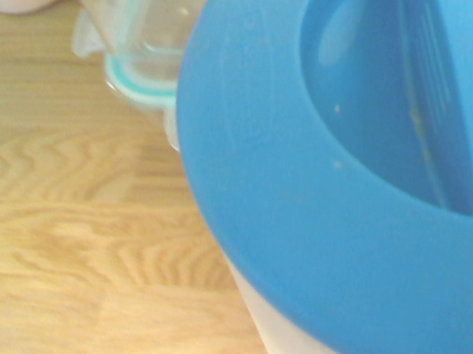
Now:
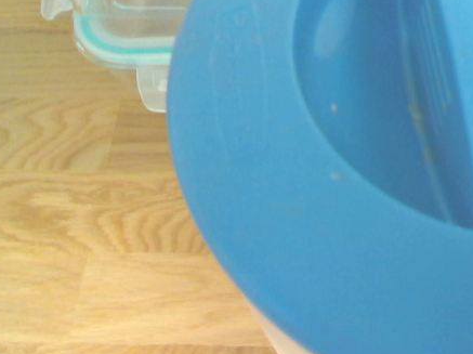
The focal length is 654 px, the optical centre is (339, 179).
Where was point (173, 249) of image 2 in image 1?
[191, 283]
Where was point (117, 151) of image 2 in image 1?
[139, 184]
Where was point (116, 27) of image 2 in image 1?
[147, 68]
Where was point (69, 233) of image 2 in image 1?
[90, 264]
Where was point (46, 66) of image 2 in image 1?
[73, 97]
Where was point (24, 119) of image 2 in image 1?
[50, 149]
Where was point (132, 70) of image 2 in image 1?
[160, 111]
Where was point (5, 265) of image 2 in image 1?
[26, 293]
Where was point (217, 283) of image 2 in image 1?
[231, 319]
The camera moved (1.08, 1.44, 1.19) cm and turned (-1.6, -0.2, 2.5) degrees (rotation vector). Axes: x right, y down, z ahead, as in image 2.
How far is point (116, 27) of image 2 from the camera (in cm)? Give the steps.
In image 1: (147, 68)
Lens distortion: small
With the camera's turn undone = (147, 68) rotated by (1.6, 0.2, -2.5) degrees = (143, 58)
Parallax in y = 58 − 27 = 31 px
Pixels from centre = 58 − 179 = -121 px
Depth = (focal length × move down − pixels from centre × move ahead) / parallax = (654 × 1.44 − (-121) × 1.19) / 31 = (941.76 − (-143.99)) / 31 = 1085.75 / 31 = 35.0 cm
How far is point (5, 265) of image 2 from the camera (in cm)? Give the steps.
In image 1: (26, 293)
Lens distortion: too large to triangulate
Estimated depth ≈ 36.8 cm
